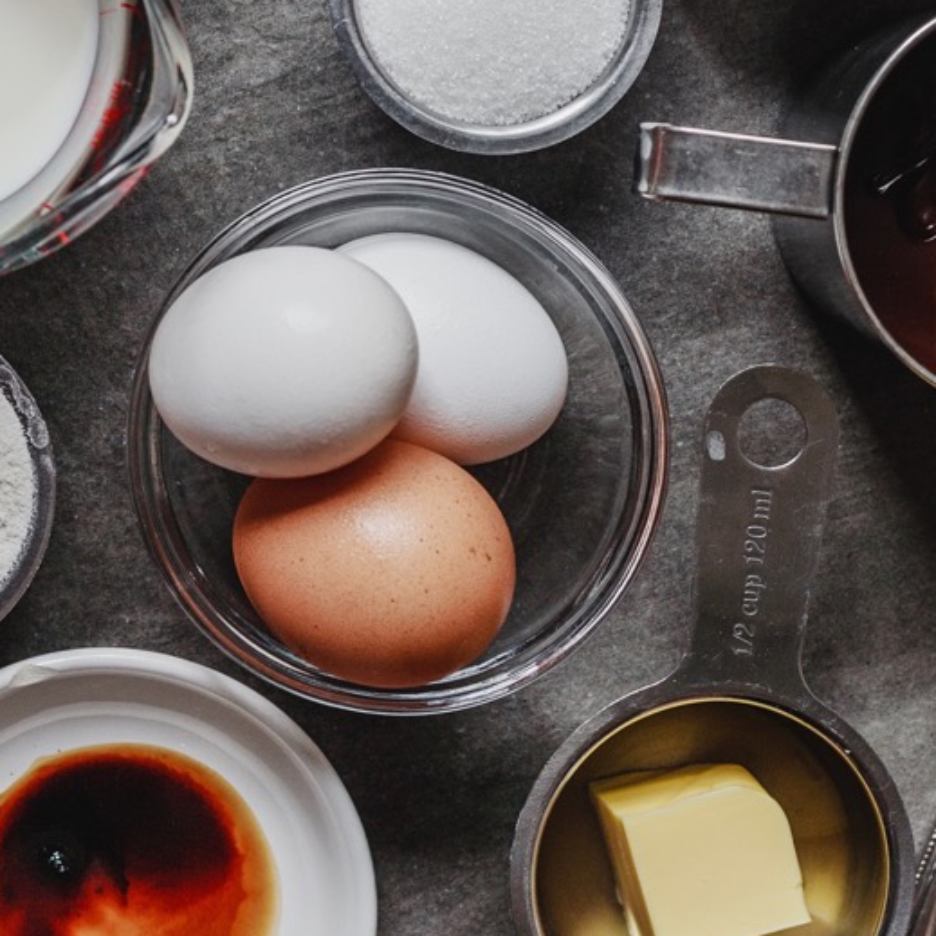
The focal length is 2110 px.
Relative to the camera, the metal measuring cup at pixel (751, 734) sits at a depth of 436 mm.
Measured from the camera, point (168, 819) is 446 mm away.
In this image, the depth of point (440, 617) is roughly 396 mm.
